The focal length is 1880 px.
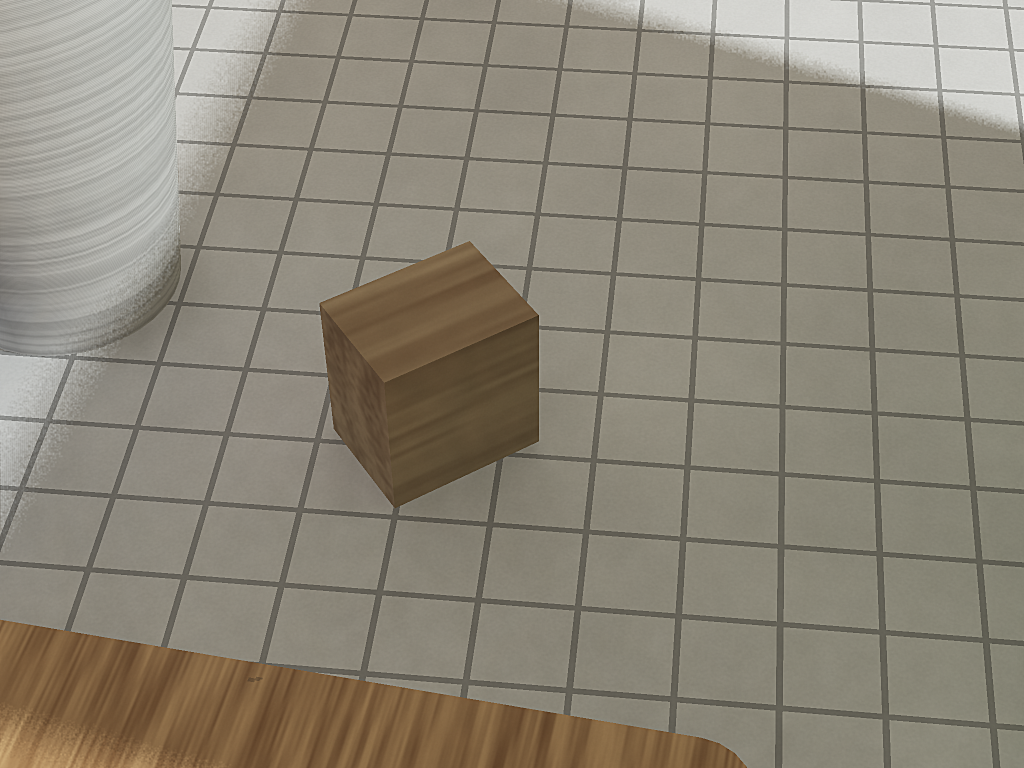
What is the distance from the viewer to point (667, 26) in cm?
49.2

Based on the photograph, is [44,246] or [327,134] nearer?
[44,246]

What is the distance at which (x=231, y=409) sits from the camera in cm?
39.6

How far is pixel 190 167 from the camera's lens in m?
0.45

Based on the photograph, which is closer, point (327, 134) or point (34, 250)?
point (34, 250)

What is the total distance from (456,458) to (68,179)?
9.4 cm

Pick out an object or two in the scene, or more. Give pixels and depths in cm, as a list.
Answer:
- block (432, 372): 35.6 cm

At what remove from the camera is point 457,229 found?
0.44 meters

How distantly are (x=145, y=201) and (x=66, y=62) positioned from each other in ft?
0.15

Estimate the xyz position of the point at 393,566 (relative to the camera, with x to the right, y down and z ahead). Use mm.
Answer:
(-23, 35, 365)

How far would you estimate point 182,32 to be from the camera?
493 millimetres

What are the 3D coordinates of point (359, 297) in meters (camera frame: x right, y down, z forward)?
(-0.030, -0.017, 0.367)

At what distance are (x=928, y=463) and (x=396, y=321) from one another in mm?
112

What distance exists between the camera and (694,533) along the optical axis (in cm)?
37.0

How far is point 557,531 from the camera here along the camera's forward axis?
371 millimetres

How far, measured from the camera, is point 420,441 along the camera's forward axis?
0.37 m

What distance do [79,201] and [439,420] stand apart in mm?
85
